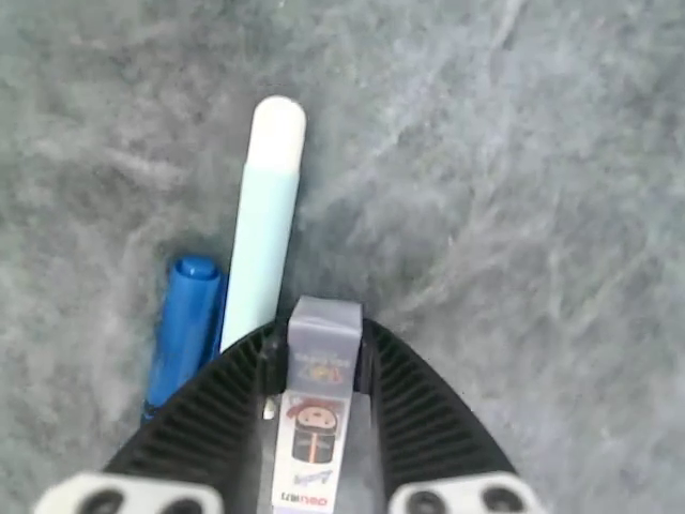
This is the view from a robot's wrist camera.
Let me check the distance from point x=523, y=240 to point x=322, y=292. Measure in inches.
2.0

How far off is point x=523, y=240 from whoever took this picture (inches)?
4.6

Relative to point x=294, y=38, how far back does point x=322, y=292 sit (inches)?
0.8

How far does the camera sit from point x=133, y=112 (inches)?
4.2

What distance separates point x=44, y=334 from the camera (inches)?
5.0

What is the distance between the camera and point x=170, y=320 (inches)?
4.6

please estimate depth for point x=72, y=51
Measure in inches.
4.0

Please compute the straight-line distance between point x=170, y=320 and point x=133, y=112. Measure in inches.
1.9

